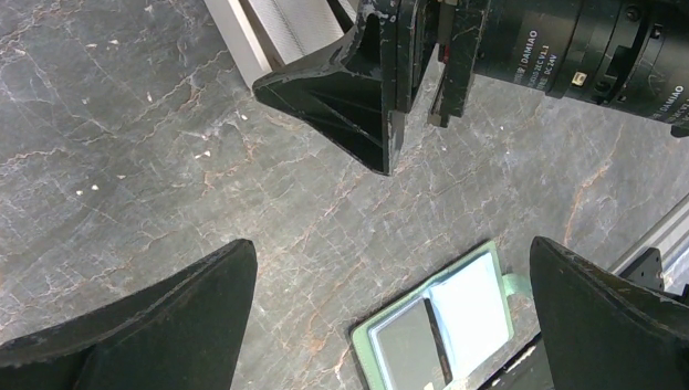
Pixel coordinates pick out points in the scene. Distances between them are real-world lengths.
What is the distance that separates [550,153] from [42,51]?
0.411 metres

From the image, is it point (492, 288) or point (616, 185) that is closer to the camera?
point (492, 288)

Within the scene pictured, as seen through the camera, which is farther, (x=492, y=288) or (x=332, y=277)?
(x=492, y=288)

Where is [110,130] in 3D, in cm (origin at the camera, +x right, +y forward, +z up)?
(-12.3, 26.7, 3.4)

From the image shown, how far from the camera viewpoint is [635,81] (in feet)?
0.538

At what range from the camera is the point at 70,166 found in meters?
0.260

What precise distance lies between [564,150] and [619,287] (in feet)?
1.369

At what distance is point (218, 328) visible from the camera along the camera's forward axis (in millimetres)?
121

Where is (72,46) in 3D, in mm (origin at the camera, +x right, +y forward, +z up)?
(-136, 255, 75)

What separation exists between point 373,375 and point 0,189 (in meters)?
0.259

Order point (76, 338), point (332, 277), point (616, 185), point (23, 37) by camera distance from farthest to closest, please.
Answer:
point (616, 185) → point (332, 277) → point (23, 37) → point (76, 338)

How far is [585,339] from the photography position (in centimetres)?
9.9

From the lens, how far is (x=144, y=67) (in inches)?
10.72

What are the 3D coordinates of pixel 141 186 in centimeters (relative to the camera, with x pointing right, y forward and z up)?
(-11.1, 27.8, 0.5)

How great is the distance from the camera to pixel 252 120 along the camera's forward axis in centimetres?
30.5

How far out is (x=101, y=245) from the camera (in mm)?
271

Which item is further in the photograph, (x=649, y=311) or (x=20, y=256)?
(x=20, y=256)

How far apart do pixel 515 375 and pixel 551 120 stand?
0.255 metres

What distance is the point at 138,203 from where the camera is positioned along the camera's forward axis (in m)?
0.278

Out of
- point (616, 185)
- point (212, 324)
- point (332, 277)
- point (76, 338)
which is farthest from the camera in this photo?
point (616, 185)

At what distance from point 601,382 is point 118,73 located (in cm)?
26.5

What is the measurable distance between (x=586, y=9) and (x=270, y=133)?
0.666 feet

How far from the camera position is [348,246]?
349 mm
